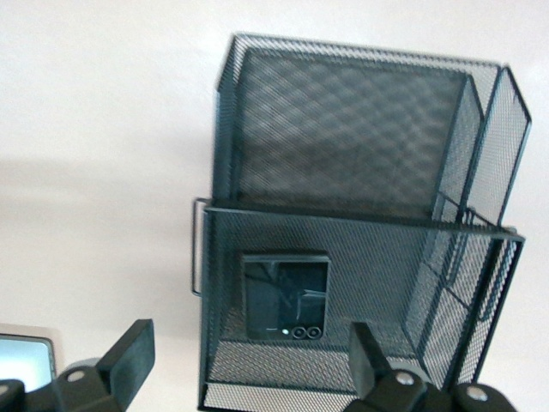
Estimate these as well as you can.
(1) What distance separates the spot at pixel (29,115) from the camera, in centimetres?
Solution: about 37.7 cm
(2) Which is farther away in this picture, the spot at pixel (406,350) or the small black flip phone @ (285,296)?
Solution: the spot at pixel (406,350)
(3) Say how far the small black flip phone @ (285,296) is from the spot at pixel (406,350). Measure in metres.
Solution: about 0.221 m
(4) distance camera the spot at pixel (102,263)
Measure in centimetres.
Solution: about 43.1 cm
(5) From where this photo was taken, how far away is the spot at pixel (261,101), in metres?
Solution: about 0.367 m
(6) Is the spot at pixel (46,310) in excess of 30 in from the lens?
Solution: no
